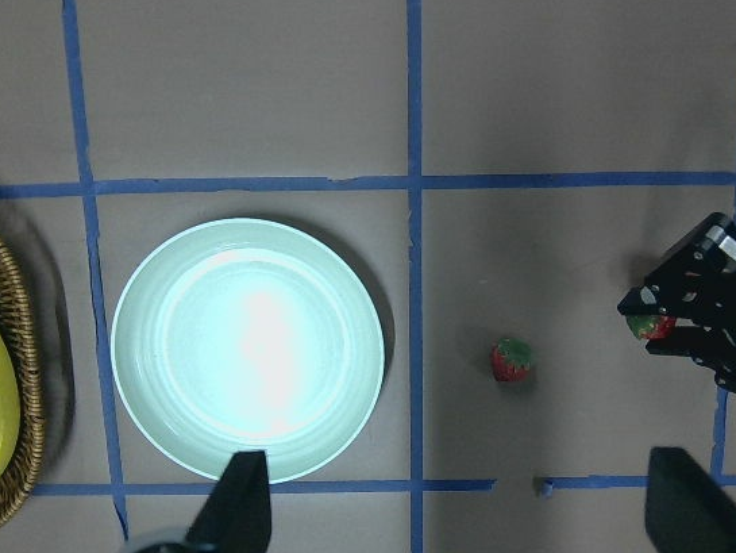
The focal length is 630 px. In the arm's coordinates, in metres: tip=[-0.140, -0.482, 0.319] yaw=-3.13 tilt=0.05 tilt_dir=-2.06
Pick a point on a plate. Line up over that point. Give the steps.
Plate: pixel (246, 344)
Going straight down, the gripper lands at: (426, 297)
Offset right in the image: about -0.135 m
Offset up in the image: about -0.032 m
Image right, in the arm's axes = (cos(yaw), sin(yaw)) = (cos(-3.13), sin(-3.13)) = (-1.000, -0.012)
Image up, in the arm's axes = (-sin(yaw), cos(yaw)) = (0.012, -1.000)
Move = offset right * image right + offset up * image up = -0.135 * (-1.000, -0.012) + (-0.032) * (0.012, -1.000) = (0.135, 0.034) m
Goal = tip + move = (-0.140, -0.482) + (0.135, 0.034) = (-0.005, -0.448) m
Length of the move = sqrt(0.135^2 + 0.034^2) = 0.139 m
Lined up already (within 0.02 m)? 0.139 >= 0.02, so no
